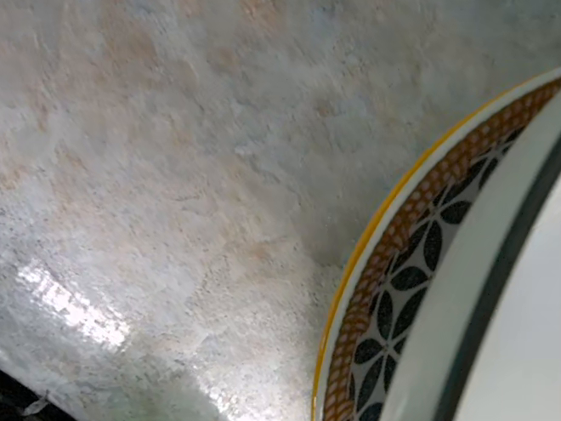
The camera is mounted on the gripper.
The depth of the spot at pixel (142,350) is 19.8 cm.
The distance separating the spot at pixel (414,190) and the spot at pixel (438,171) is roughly 0.9 cm.
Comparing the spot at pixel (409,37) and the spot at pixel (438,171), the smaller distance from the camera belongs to the spot at pixel (438,171).
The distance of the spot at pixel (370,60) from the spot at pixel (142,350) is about 11.8 cm.
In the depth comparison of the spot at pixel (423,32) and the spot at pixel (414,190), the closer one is the spot at pixel (414,190).
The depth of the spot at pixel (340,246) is 19.8 cm.
